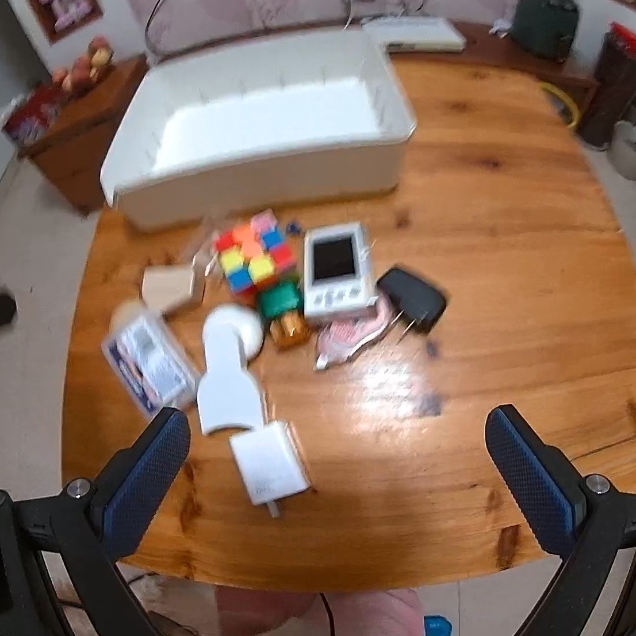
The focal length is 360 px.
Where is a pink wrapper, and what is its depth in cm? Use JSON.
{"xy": [351, 332], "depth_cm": 27.8}
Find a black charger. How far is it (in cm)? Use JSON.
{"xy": [412, 298], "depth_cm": 27.9}
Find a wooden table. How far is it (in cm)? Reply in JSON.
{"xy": [506, 303], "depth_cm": 29.8}
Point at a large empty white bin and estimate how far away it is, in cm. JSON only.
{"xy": [265, 131], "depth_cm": 39.4}
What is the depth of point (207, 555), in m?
0.23
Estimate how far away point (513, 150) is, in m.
0.37
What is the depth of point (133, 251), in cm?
34.2
